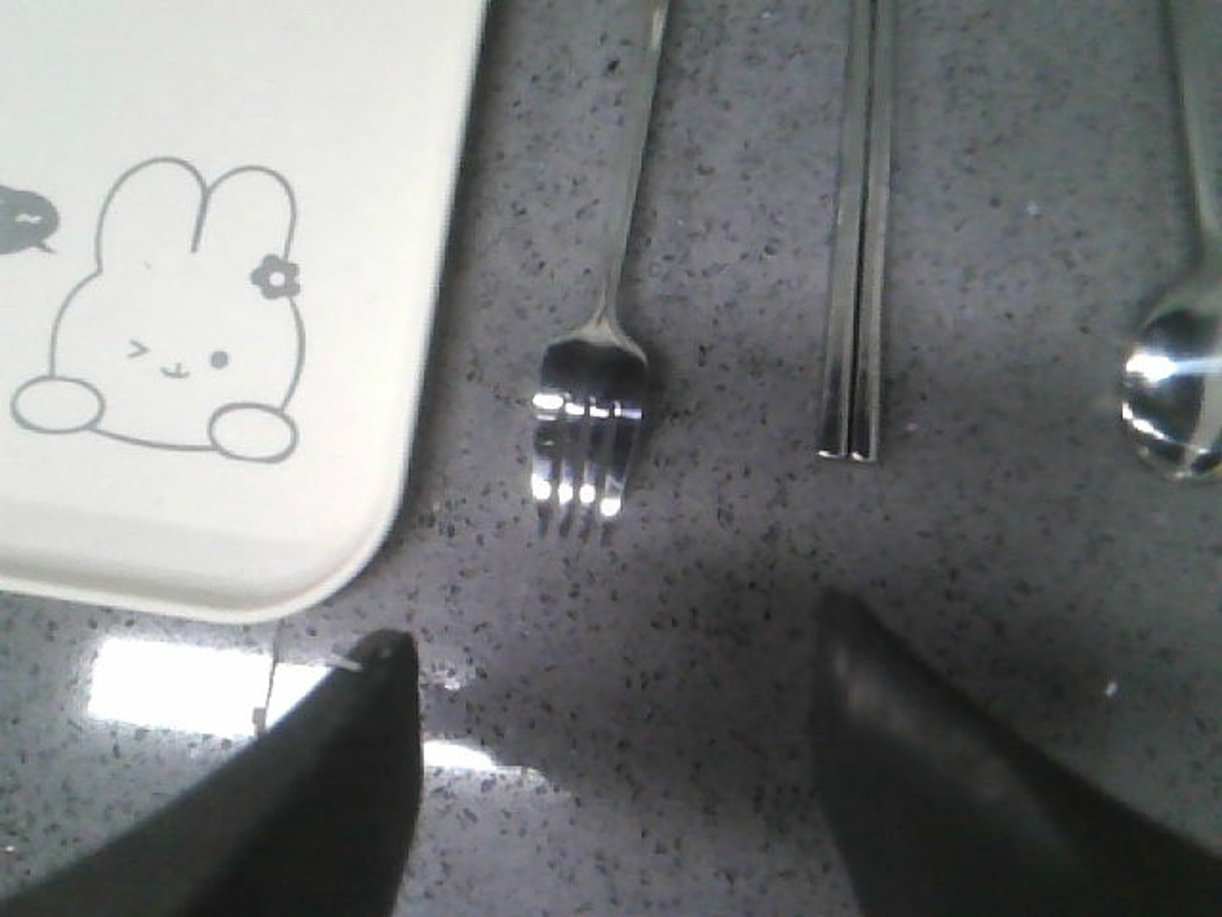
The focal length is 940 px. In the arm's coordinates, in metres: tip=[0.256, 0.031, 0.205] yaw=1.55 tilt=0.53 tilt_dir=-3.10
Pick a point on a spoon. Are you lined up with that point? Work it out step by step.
Spoon: pixel (1173, 367)
Where the gripper would land: (642, 652)
Gap right in the picture ≈ 0.124 m
Gap up in the picture ≈ 0.063 m
Picture right, in the arm's axes = (cos(yaw), sin(yaw)) = (cos(1.55), sin(1.55)) = (0.021, 1.000)
Picture up, in the arm's axes = (-sin(yaw), cos(yaw)) = (-1.000, 0.021)
Move = gap right * picture right + gap up * picture up = 0.124 * (0.021, 1.000) + 0.063 * (-1.000, 0.021) = (-0.060, 0.125) m
Target = tip + move = (0.256, 0.031) + (-0.060, 0.125) = (0.196, 0.156) m
Length of the move = sqrt((-0.060)^2 + 0.125^2) = 0.139 m
Lined up (within 0.02 m)? 0.139 >= 0.02, so no
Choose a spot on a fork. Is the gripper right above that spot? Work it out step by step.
Fork: pixel (587, 402)
Where the gripper would land: (642, 652)
Gap right in the picture ≈ -0.011 m
Gap up in the picture ≈ 0.057 m
Picture right, in the arm's axes = (cos(yaw), sin(yaw)) = (cos(1.55), sin(1.55)) = (0.021, 1.000)
Picture up, in the arm's axes = (-sin(yaw), cos(yaw)) = (-1.000, 0.021)
Move = gap right * picture right + gap up * picture up = -0.011 * (0.021, 1.000) + 0.057 * (-1.000, 0.021) = (-0.057, -0.010) m
Target = tip + move = (0.256, 0.031) + (-0.057, -0.010) = (0.199, 0.021) m
Length of the move = sqrt((-0.057)^2 + (-0.010)^2) = 0.058 m
Lined up (within 0.02 m)? 0.058 >= 0.02, so no
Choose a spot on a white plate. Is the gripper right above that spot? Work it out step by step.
White plate: pixel (239, 163)
Where the gripper would land: (642, 652)
Gap right in the picture ≈ -0.095 m
Gap up in the picture ≈ 0.118 m
Picture right, in the arm's axes = (cos(yaw), sin(yaw)) = (cos(1.55), sin(1.55)) = (0.021, 1.000)
Picture up, in the arm's axes = (-sin(yaw), cos(yaw)) = (-1.000, 0.021)
Move = gap right * picture right + gap up * picture up = -0.095 * (0.021, 1.000) + 0.118 * (-1.000, 0.021) = (-0.120, -0.093) m
Target = tip + move = (0.256, 0.031) + (-0.120, -0.093) = (0.136, -0.062) m
Length of the move = sqrt((-0.120)^2 + (-0.093)^2) = 0.152 m
Lined up (within 0.02 m)? 0.152 >= 0.02, so no
